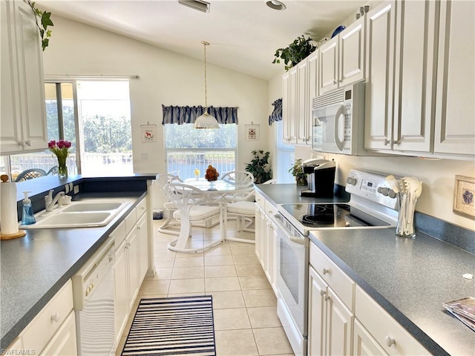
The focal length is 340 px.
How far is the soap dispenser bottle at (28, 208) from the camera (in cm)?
197.9
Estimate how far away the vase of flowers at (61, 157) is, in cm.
322.3
